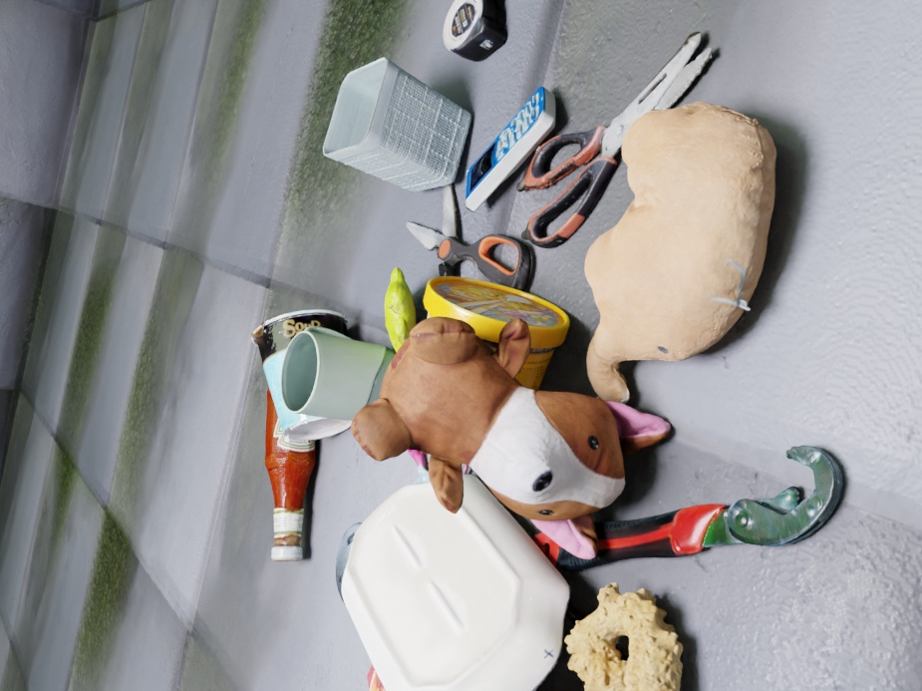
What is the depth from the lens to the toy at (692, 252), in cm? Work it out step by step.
Edges: (723, 106), (624, 403)
Actual size across the line of sight ≈ 21.5 cm
Size in pixels = sqrt((723 - 624)^2 + (403 - 106)^2) = 313 px
Focal length ≈ 910 px
Distance from the camera = focal length * actual size / size in pixels = 910 * 21.5 / 313 = 62.5 cm
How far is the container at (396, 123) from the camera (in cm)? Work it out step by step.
Edges: (336, 98), (463, 151)
Actual size across the line of sight ≈ 13.5 cm
Size in pixels = sqrt((463 - 336)^2 + (151 - 98)^2) = 138 px
Distance from the camera = focal length * actual size / size in pixels = 910 * 13.5 / 138 = 89.0 cm
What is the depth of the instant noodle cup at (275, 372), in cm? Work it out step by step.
Edges: (301, 310), (301, 445)
Actual size across the line of sight ≈ 14.8 cm
Size in pixels = 445 - 310 = 135 px
Distance from the camera = focal length * actual size / size in pixels = 910 * 14.8 / 135 = 99.8 cm
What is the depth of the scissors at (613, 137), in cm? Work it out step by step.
Edges: (697, 32), (531, 243)
Actual size across the line of sight ≈ 21.8 cm
Size in pixels = sqrt((697 - 531)^2 + (243 - 32)^2) = 268 px
Distance from the camera = focal length * actual size / size in pixels = 910 * 21.8 / 268 = 74.0 cm
